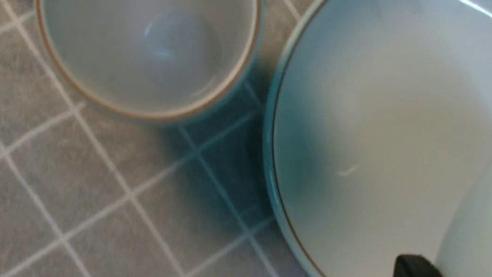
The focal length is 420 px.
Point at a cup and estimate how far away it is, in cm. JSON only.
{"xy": [154, 55], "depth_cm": 20.9}
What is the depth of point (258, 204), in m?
0.214
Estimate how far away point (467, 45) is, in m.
0.211
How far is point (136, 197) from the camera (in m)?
0.211
